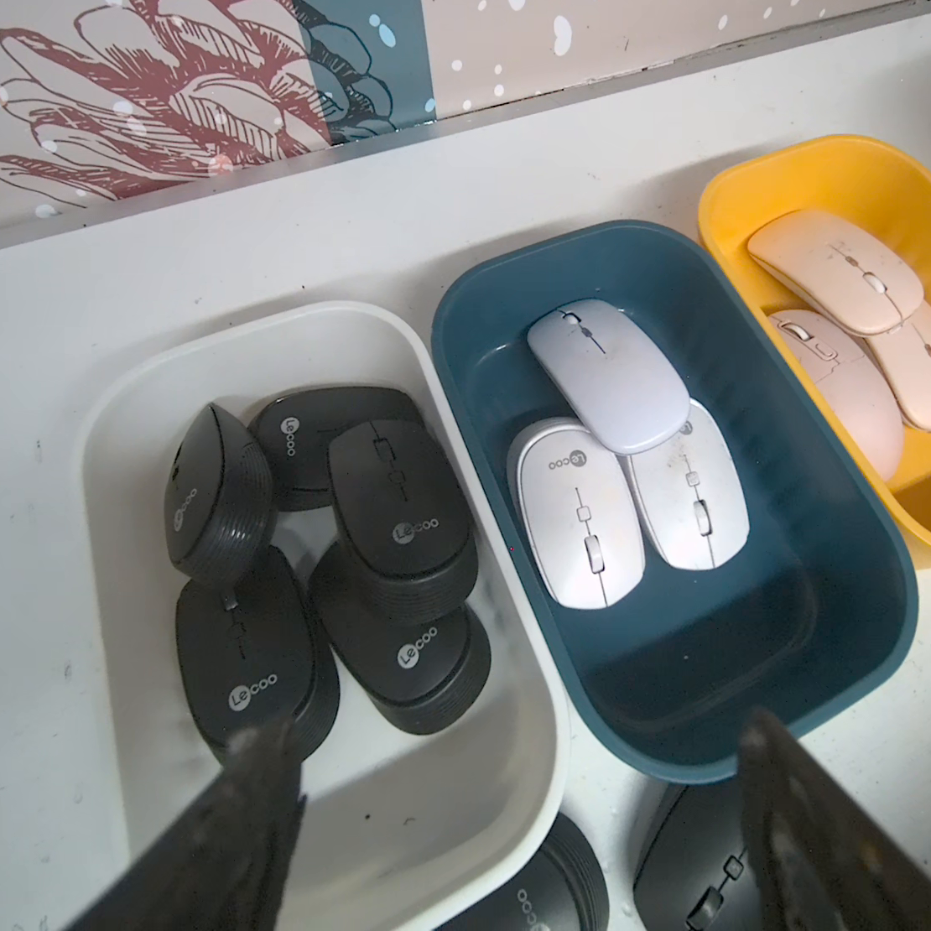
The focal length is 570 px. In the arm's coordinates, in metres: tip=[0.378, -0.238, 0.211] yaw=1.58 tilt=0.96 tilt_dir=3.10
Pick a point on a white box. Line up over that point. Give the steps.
White box: at (99, 449)
Where the gripper would land: (489, 738)
Gap right in the picture ≈ -0.181 m
Gap up in the picture ≈ 0.110 m
Picture right, in the arm's axes = (cos(yaw), sin(yaw)) = (cos(1.58), sin(1.58)) = (-0.009, 1.000)
Picture up, in the arm's axes = (-sin(yaw), cos(yaw)) = (-1.000, -0.009)
Move = gap right · picture right + gap up · picture up = -0.181 · (-0.009, 1.000) + 0.110 · (-1.000, -0.009) = (-0.108, -0.182) m
Target = tip + move = (0.378, -0.238) + (-0.108, -0.182) = (0.270, -0.420) m
Distance to move = √((-0.108)² + (-0.182)²) = 0.212 m
Lined up to begin with (within 0.02 m)? 0.212 ≥ 0.02, so no
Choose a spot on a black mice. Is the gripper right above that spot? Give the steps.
Black mice: at (397, 533)
Where the gripper would land: (489, 738)
Gap right in the picture ≈ -0.042 m
Gap up in the picture ≈ 0.074 m
Picture right, in the arm's axes = (cos(yaw), sin(yaw)) = (cos(1.58), sin(1.58)) = (-0.009, 1.000)
Picture up, in the arm's axes = (-sin(yaw), cos(yaw)) = (-1.000, -0.009)
Move = gap right · picture right + gap up · picture up = -0.042 · (-0.009, 1.000) + 0.074 · (-1.000, -0.009) = (-0.074, -0.043) m
Target = tip + move = (0.378, -0.238) + (-0.074, -0.043) = (0.304, -0.281) m
Distance to move = √((-0.074)² + (-0.043)²) = 0.086 m
Lined up (within 0.02 m)? 0.086 ≥ 0.02, so no
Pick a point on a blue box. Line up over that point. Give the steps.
Blue box: at (848, 533)
Where the gripper would land: (489, 738)
Gap right in the picture ≈ 0.172 m
Gap up in the picture ≈ 0.082 m
Picture right, in the arm's axes = (cos(yaw), sin(yaw)) = (cos(1.58), sin(1.58)) = (-0.009, 1.000)
Picture up, in the arm's axes = (-sin(yaw), cos(yaw)) = (-1.000, -0.009)
Move = gap right · picture right + gap up · picture up = 0.172 · (-0.009, 1.000) + 0.082 · (-1.000, -0.009) = (-0.084, 0.171) m
Target = tip + move = (0.378, -0.238) + (-0.084, 0.171) = (0.294, -0.067) m
Distance to move = √((-0.084)² + 0.171²) = 0.191 m
Lined up to begin with (within 0.02 m)? 0.191 ≥ 0.02, so no
